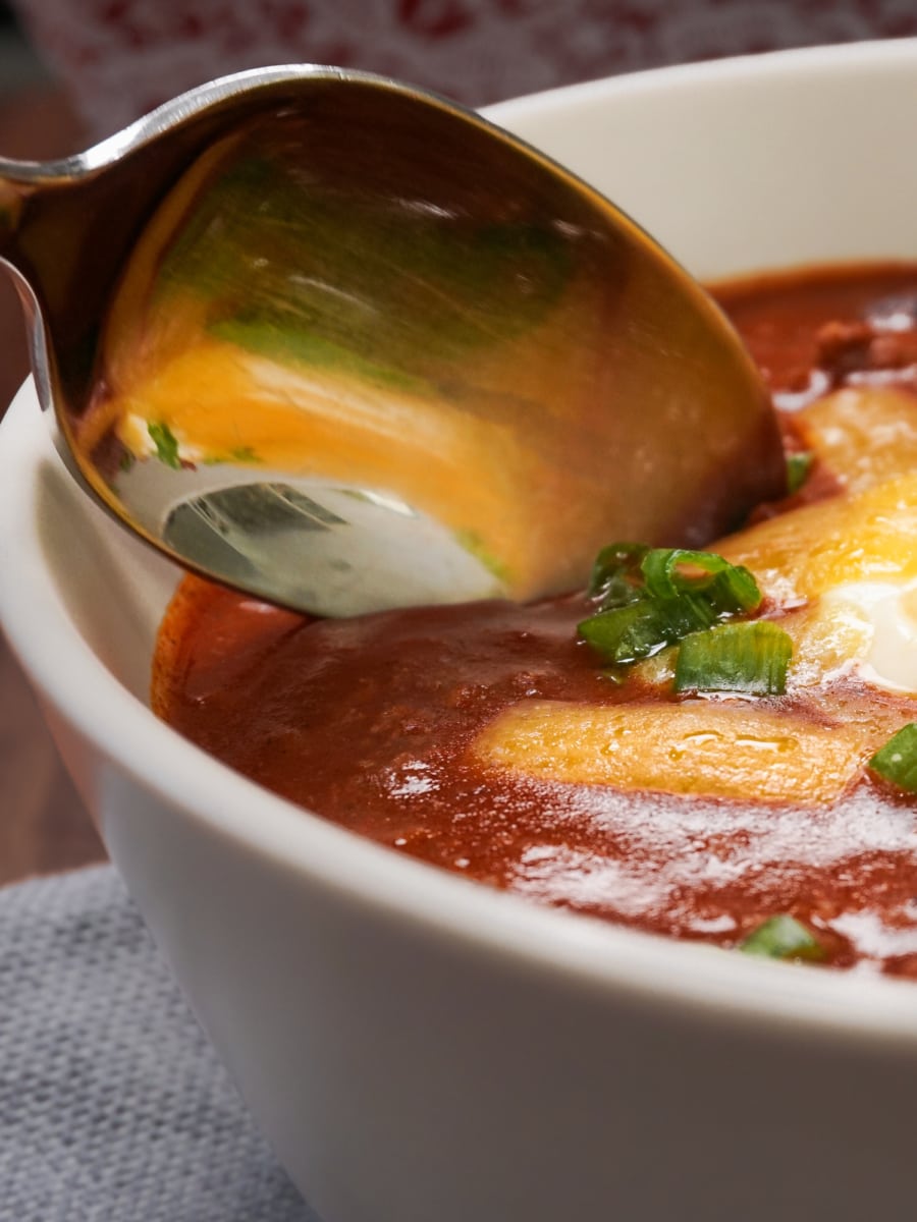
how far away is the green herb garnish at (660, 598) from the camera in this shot 8.4 inches
